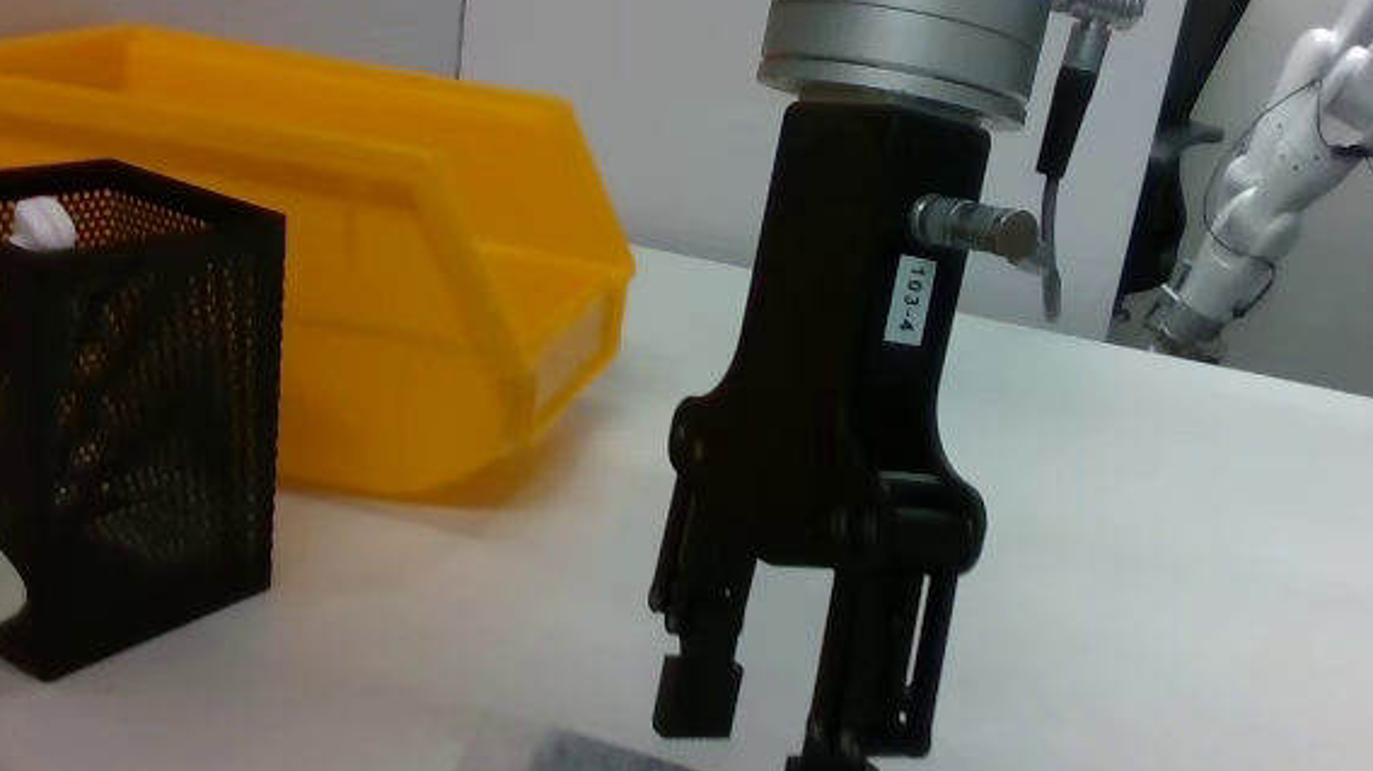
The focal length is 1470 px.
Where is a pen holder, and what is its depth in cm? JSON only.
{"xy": [117, 361], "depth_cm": 35.1}
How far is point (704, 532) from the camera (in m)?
0.299
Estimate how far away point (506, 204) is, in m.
0.566
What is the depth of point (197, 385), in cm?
37.4
